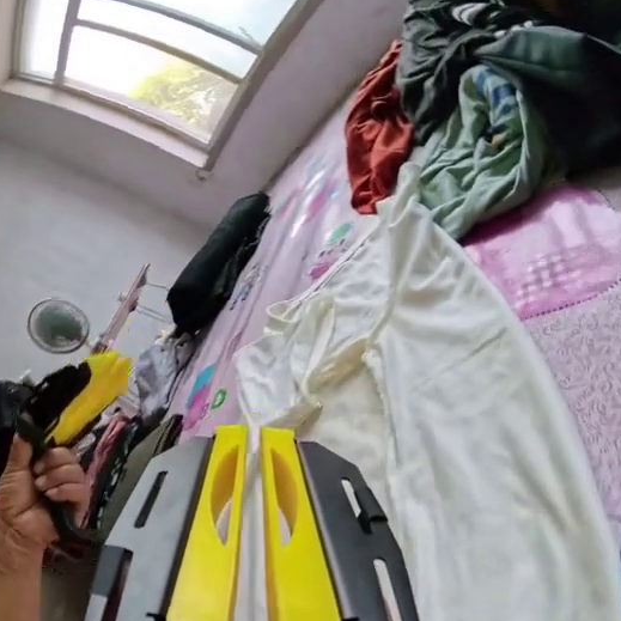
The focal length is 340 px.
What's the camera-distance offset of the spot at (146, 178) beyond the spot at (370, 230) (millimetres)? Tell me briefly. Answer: Relative to the spot at (370, 230), the spot at (146, 178) is further back by 1911mm.
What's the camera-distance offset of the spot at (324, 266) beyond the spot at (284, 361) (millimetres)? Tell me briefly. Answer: Relative to the spot at (284, 361), the spot at (324, 266) is further back by 94mm.
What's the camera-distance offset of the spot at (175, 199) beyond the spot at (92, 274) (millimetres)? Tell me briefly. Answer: Relative to the spot at (92, 274), the spot at (175, 199) is further back by 463mm.
